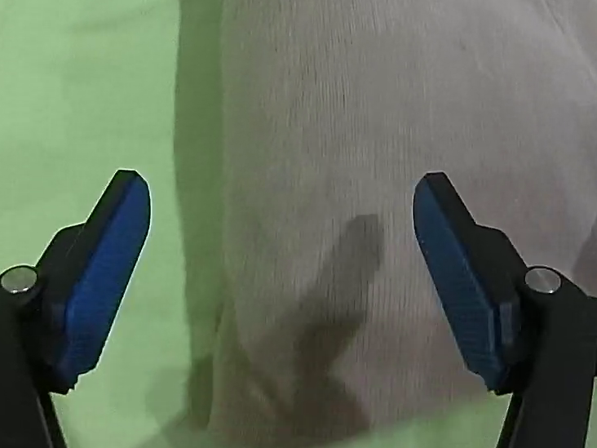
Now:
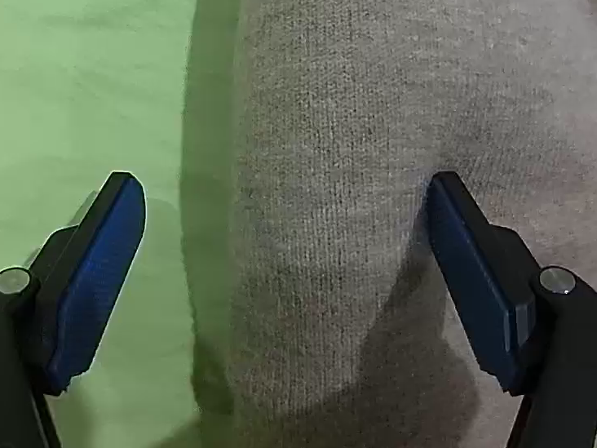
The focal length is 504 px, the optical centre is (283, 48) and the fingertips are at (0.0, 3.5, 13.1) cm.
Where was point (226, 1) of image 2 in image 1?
[207, 15]
